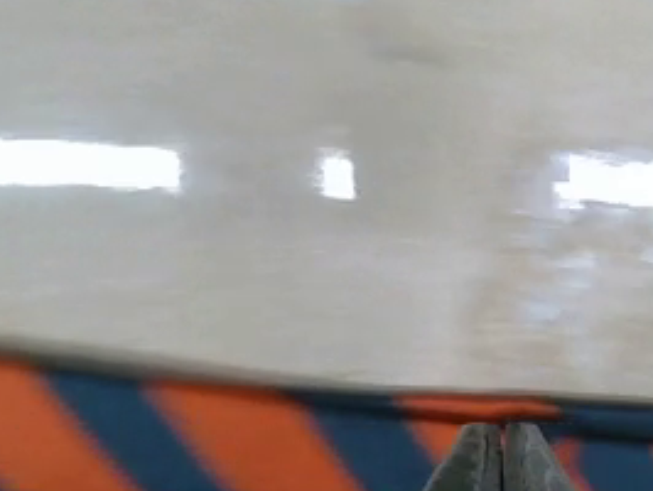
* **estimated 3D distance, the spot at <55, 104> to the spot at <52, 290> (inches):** 1.6
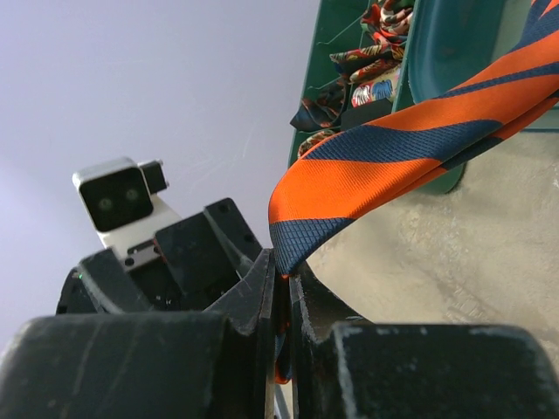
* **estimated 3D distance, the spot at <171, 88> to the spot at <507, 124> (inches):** 20.9
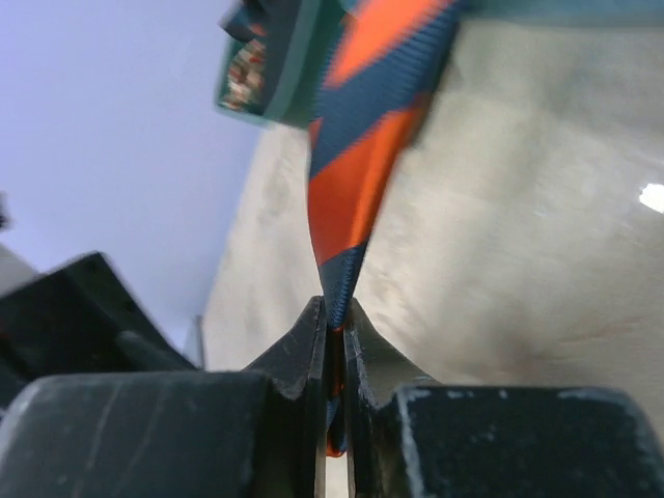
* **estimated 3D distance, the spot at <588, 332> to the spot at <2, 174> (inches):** 25.0
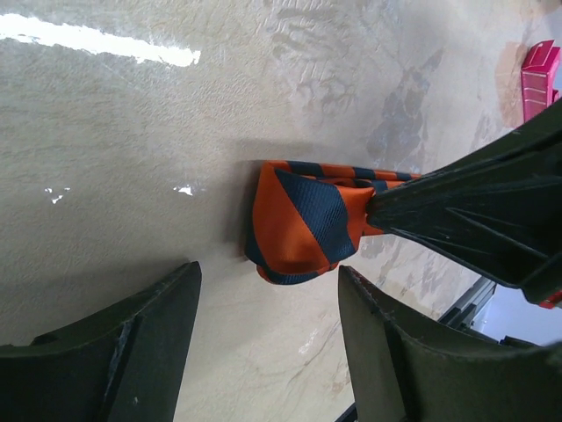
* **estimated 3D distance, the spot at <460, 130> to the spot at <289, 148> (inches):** 10.0
